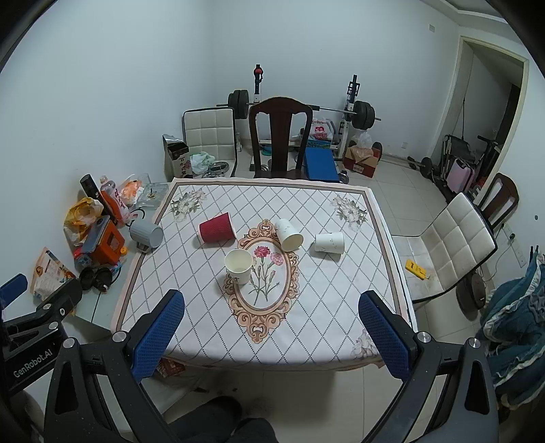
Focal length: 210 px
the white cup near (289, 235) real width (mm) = 63
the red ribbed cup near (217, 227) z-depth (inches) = 24.8
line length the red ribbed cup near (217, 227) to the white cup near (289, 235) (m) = 0.219
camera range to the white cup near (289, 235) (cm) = 61.5
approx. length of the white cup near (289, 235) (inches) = 4.2
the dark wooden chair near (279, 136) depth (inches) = 52.4
